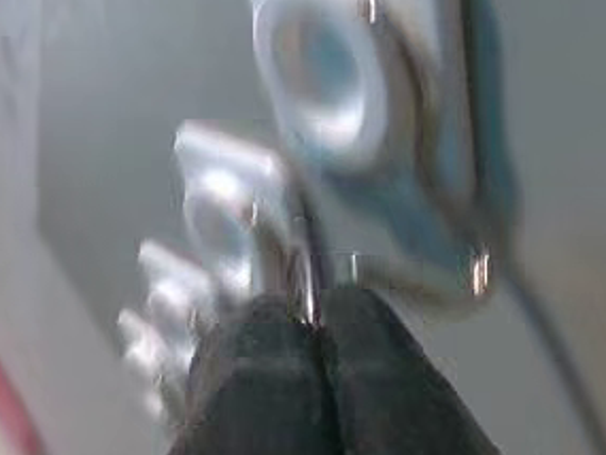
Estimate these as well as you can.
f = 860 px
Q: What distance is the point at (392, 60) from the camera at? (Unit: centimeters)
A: Approximately 12.3 centimeters
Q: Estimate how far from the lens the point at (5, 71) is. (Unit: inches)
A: Approximately 12.8 inches
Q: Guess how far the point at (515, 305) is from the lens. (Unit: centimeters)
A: Approximately 13.6 centimeters
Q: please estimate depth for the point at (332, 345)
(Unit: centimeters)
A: Approximately 8.2 centimeters
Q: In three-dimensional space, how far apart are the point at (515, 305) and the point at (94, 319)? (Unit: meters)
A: Approximately 0.264 meters
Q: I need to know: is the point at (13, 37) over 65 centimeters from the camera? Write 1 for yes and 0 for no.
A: 0
